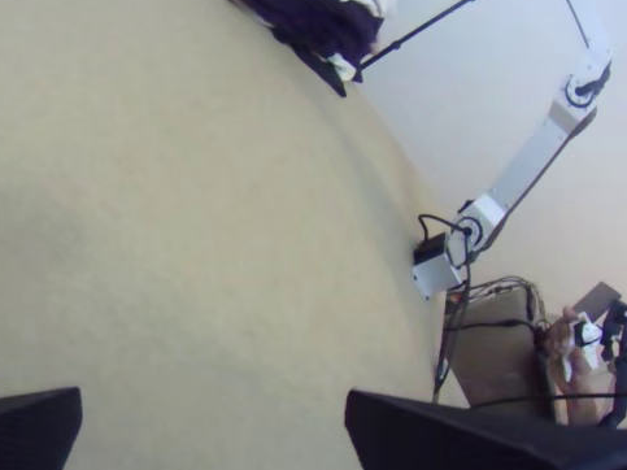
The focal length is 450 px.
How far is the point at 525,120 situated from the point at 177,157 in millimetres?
1829

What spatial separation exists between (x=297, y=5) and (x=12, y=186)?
53.3cm

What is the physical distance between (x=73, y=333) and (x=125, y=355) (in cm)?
3.7

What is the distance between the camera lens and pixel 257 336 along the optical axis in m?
0.346

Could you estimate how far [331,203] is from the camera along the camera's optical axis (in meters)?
0.535

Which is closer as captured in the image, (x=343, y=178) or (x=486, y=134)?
(x=343, y=178)

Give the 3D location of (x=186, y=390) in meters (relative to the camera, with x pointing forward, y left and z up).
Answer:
(0.273, 0.082, -0.102)

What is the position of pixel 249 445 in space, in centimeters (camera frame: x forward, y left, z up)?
(29.5, 4.1, -15.1)

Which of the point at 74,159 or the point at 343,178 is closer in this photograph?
the point at 74,159

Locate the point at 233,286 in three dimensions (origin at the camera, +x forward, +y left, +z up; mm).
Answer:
(348, 63, -40)

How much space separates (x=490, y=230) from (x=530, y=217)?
1.583 m

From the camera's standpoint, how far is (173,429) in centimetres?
25.2

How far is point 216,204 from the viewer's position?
1.223 ft

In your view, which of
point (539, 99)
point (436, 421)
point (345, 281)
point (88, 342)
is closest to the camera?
point (436, 421)

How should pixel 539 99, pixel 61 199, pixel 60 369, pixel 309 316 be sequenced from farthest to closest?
pixel 539 99 → pixel 309 316 → pixel 61 199 → pixel 60 369

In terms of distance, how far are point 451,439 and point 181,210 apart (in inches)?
11.85

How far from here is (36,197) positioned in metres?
0.242

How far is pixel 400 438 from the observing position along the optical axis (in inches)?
3.35

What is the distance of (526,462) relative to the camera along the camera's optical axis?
0.053 metres

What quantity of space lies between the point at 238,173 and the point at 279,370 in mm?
185

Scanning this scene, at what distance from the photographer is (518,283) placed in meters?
1.218

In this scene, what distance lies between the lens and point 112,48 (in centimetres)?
35.5

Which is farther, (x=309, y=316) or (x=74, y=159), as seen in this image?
(x=309, y=316)
